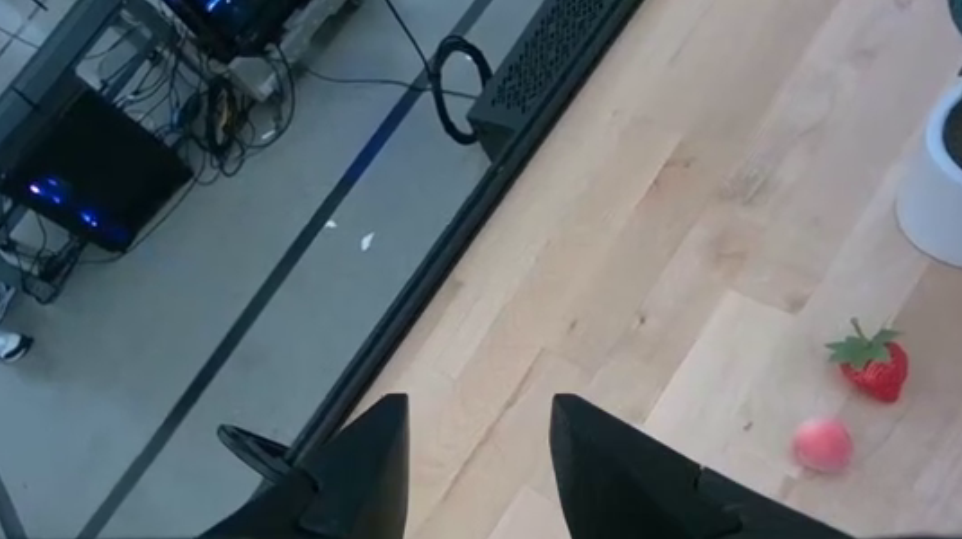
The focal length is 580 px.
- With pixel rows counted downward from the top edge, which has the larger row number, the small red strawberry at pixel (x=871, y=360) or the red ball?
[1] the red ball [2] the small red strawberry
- [1] the red ball
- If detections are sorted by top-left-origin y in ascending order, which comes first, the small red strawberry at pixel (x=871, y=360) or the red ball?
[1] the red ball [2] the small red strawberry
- [2] the small red strawberry
